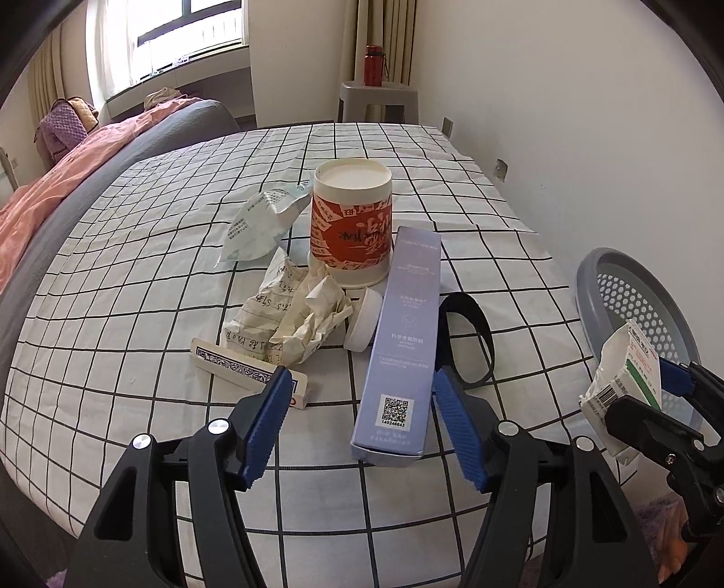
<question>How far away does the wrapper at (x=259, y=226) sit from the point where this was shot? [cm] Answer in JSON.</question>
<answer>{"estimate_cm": 20.0}</answer>
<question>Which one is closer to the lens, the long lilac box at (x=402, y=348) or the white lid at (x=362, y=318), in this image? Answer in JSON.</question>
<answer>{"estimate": "long lilac box"}</answer>
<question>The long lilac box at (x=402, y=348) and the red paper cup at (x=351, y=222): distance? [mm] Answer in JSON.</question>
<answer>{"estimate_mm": 89}</answer>
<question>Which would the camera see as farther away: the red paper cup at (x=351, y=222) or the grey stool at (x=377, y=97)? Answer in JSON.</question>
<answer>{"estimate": "grey stool"}</answer>
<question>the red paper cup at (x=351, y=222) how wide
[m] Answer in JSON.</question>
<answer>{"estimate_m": 0.057}</answer>
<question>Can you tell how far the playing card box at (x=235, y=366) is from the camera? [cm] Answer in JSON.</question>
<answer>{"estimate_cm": 15.5}</answer>
